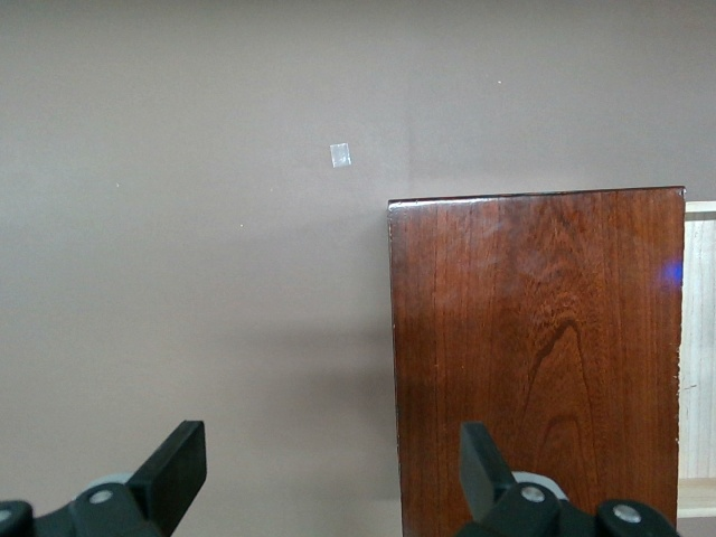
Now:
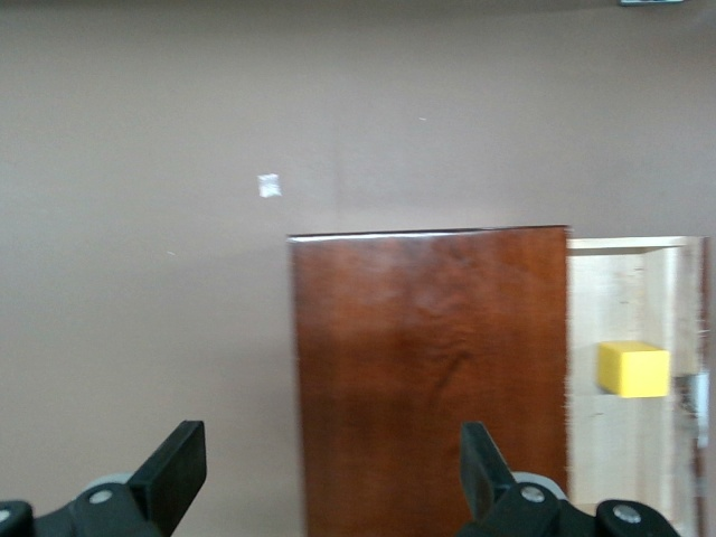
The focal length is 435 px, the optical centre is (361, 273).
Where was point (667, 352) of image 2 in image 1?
out of view
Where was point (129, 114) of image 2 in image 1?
[198, 85]
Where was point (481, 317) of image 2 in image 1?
[587, 283]
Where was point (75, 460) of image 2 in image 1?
[153, 429]
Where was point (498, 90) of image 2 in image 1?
[581, 48]
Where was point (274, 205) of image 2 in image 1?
[344, 175]
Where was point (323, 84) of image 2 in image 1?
[396, 47]
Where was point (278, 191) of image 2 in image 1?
[347, 161]
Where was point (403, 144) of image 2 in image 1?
[479, 109]
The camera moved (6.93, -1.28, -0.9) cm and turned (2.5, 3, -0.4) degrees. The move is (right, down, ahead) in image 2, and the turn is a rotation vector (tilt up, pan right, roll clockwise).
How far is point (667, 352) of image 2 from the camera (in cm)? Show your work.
Match in image 1: out of view, so can't triangulate
Depth ≈ 44.7 cm
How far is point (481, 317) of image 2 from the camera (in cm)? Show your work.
Match in image 1: (587, 283)
Lens distortion: small
Corrected for the turn = (587, 283) rotated by (-2.5, -3, 0.4) degrees = (559, 303)
Disparity in x = 559 - 481 = 78 px
Pixels from centre = 559 - 361 = 198 px
Depth = (focal length * move right - pixels from centre * move ahead) / disparity = (435 * 6.93 - 198 * (-0.9)) / 78 = (3014.55 - (-178.2)) / 78 = 3192.75 / 78 = 40.9 cm
